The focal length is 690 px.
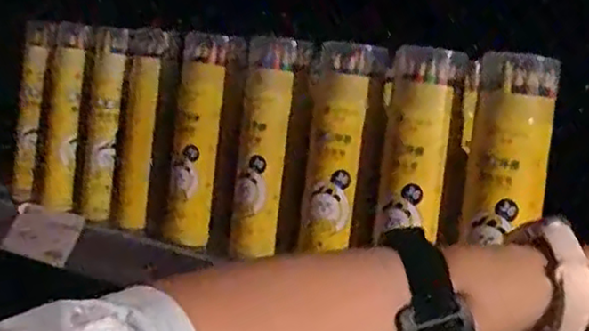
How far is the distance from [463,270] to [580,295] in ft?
0.182

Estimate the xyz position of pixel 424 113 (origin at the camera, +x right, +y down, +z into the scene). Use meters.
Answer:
(0.092, -0.037, 0.481)

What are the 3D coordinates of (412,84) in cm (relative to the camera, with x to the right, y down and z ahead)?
(8.4, -5.8, 48.5)

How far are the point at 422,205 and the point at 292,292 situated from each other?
0.656ft

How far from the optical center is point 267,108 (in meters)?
0.561

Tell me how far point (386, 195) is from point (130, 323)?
0.845ft

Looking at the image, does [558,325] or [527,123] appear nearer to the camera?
[558,325]

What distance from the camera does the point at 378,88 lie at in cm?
51.2

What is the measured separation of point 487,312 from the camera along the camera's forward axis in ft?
1.074

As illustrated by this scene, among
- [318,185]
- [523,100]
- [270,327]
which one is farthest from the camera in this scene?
[318,185]

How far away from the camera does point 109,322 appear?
10.93 inches

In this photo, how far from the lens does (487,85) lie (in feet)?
1.569

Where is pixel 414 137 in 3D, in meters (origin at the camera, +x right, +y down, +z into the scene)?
(0.085, -0.020, 0.485)

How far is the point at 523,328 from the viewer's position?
13.01 inches

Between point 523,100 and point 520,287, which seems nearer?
point 520,287

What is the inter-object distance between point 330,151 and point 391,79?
2.86 inches

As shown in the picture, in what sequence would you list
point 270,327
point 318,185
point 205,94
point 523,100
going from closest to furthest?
1. point 270,327
2. point 523,100
3. point 318,185
4. point 205,94

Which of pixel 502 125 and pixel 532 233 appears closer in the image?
pixel 532 233

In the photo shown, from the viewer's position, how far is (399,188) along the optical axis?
1.632 feet

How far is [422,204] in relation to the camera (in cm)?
48.7

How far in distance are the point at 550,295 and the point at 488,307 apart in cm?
3.0

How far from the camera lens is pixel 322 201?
531 millimetres
